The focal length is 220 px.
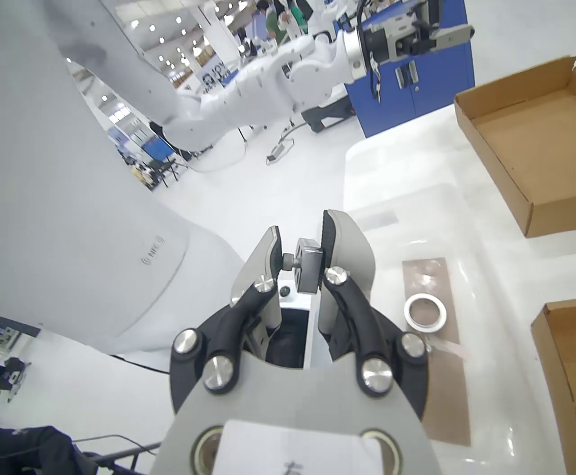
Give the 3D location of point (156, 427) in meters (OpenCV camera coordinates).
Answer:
(-0.765, 1.124, 1.080)

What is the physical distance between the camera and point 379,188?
18.10 inches

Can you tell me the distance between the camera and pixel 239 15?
4.398 metres

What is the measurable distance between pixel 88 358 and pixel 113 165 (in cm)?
269.7

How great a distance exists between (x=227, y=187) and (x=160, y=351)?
257.1 cm

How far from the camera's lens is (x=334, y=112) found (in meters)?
2.215

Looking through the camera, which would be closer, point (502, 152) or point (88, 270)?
point (88, 270)

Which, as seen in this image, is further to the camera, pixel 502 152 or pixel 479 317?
pixel 502 152

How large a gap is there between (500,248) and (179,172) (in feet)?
15.225

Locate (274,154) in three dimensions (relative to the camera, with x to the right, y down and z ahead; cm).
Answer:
(-21.9, -85.1, 254.6)

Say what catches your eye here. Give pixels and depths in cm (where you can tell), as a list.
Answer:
- round stud (288,262): 12.0 cm
- ring (425,312)
- brown card strip (443,359): 24.3 cm

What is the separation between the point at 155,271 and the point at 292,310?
0.652 meters

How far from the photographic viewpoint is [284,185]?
207.9cm

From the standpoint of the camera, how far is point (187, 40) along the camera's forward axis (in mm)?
4470

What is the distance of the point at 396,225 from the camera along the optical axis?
1.132 feet

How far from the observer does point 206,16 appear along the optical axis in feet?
14.374

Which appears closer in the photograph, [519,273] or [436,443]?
[436,443]

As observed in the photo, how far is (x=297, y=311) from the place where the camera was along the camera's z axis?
812mm
